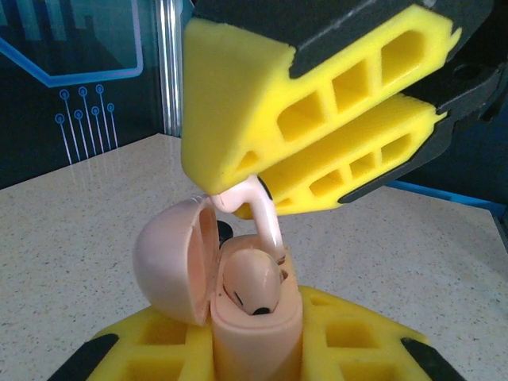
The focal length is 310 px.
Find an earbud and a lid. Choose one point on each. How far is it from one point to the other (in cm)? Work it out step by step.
Earbud: at (252, 278), depth: about 6.4 cm
Lid: at (177, 245), depth: about 6.1 cm
Difference in the image plane: about 1.6 cm
Depth difference = 6.4 - 6.1 = 0.3 cm
Total distance = sqrt(difference in the image plane^2 + depth difference^2) = sqrt(1.6^2 + 0.3^2) = 1.6 cm
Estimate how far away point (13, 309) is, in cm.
28.4
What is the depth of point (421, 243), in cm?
41.2
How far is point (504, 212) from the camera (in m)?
0.534
